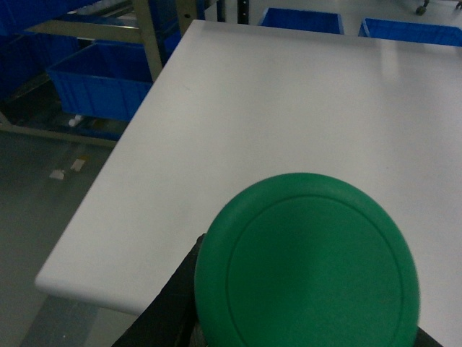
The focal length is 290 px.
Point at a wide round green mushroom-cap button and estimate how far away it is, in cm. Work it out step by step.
Location: (306, 260)
Endpoints: (197, 259), (413, 259)
Apparent size = 413 - 197 = 216 px
Real size ≈ 4.8 cm
Distance from the camera = focal length × real size / apparent size = 290 × 4.8 / 216 = 6.4 cm
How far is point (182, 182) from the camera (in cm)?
31.9
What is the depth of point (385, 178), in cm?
32.5
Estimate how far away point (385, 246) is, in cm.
6.3
